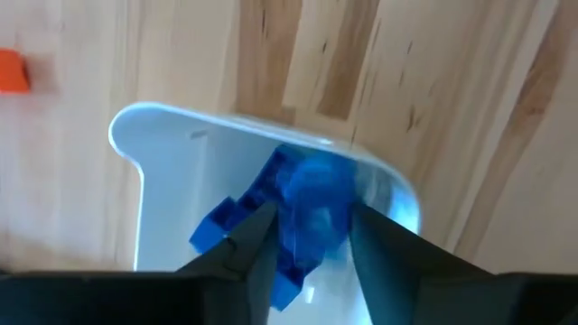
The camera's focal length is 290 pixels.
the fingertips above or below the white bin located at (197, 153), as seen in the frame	below
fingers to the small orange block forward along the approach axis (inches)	5.3
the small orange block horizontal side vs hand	left
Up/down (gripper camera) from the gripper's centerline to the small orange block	up
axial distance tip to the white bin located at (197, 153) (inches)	4.0
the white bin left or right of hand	left
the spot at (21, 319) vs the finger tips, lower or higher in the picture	lower
